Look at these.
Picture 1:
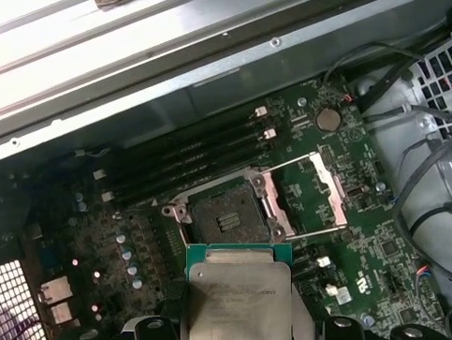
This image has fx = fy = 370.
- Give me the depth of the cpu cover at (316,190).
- 328 millimeters
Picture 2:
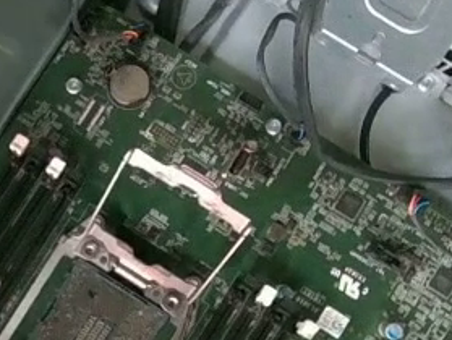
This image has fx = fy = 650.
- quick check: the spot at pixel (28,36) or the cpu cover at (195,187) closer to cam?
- the spot at pixel (28,36)
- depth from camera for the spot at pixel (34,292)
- 298 millimeters
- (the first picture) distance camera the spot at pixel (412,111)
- 344 millimeters
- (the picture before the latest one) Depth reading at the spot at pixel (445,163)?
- 253 millimeters
